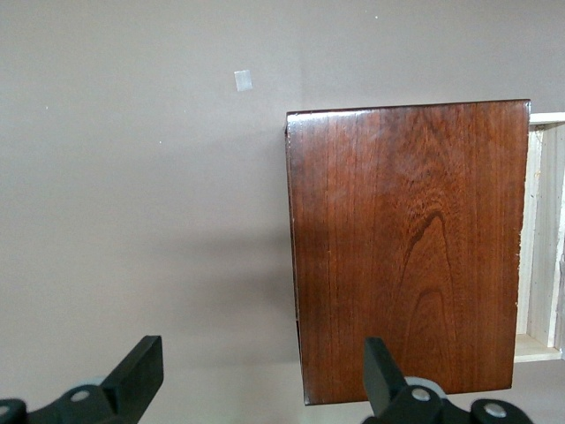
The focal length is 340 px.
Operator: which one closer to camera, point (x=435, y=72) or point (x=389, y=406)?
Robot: point (x=389, y=406)
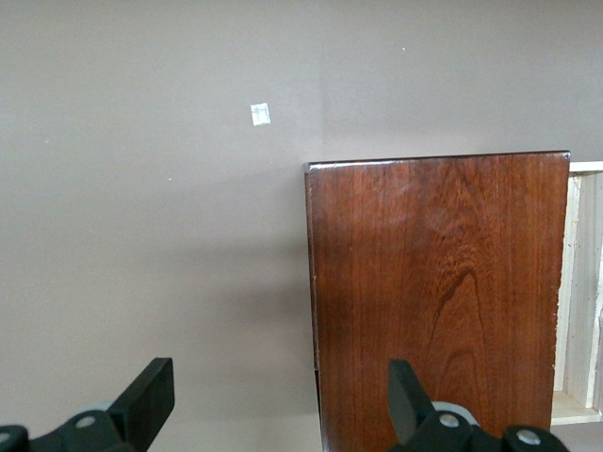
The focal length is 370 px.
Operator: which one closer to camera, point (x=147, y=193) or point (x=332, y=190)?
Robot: point (x=332, y=190)
